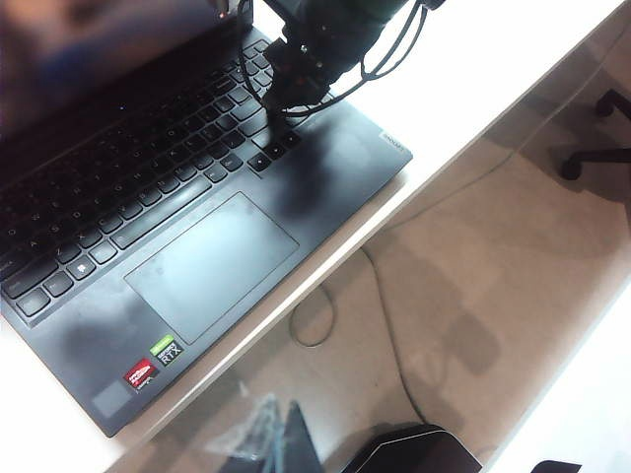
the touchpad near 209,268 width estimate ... 7.4 cm
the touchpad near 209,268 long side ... 11.8 cm
